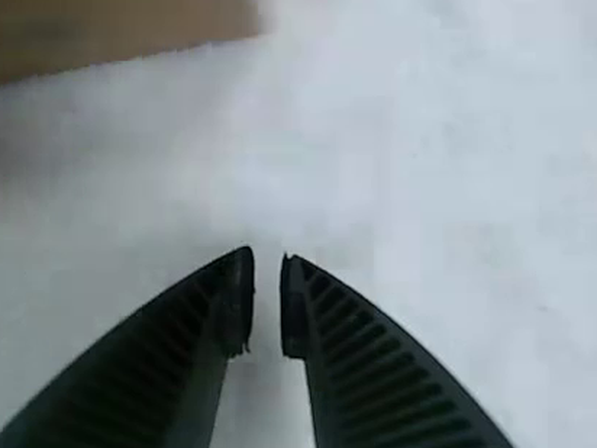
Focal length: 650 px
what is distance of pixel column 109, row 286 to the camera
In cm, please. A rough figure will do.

Close to 17 cm.

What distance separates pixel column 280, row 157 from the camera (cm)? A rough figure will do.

Maybe 18 cm.

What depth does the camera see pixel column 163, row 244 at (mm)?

It's about 176 mm away.

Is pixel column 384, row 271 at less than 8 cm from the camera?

nope

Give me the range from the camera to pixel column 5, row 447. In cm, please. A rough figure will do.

That's 9 cm.

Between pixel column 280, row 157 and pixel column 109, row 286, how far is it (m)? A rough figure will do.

roughly 0.06 m

